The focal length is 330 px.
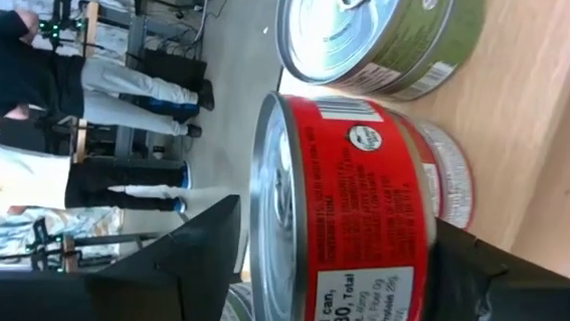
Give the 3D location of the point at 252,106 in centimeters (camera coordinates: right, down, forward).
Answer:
(-20.0, -33.8, 202.0)

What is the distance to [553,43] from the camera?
0.440ft

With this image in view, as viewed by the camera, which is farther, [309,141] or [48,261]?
[48,261]

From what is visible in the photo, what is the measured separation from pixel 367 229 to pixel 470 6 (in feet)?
0.415

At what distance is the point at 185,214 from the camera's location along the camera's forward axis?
2.783m

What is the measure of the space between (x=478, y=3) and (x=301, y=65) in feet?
0.283

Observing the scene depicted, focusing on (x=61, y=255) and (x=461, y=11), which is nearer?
(x=461, y=11)

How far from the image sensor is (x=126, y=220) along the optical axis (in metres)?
3.984

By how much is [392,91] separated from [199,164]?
256.1 cm

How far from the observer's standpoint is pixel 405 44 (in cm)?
13.4

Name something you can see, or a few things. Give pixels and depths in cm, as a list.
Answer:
- red can (344, 224): 7.7 cm
- single green can (384, 26): 12.5 cm

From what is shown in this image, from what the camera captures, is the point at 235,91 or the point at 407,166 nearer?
the point at 407,166

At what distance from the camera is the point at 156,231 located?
10.483ft

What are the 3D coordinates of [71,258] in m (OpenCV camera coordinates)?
(-1.773, 0.811, 2.673)

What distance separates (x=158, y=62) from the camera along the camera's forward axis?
2.422m

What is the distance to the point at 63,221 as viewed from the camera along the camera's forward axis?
380.1cm

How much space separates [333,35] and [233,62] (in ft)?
7.259

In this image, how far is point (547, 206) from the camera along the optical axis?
0.552 feet
